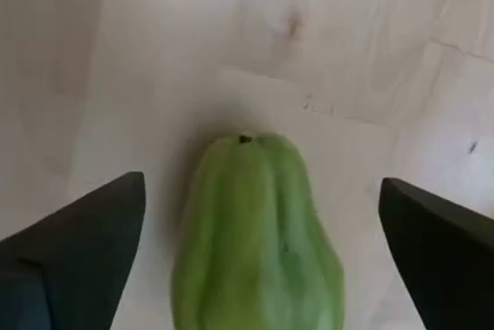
You point straight at the green fruit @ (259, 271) after moving 0.1 inches to the left and 1.4 inches down.
The gripper's remaining advance to be level with the green fruit is 0.3 inches.
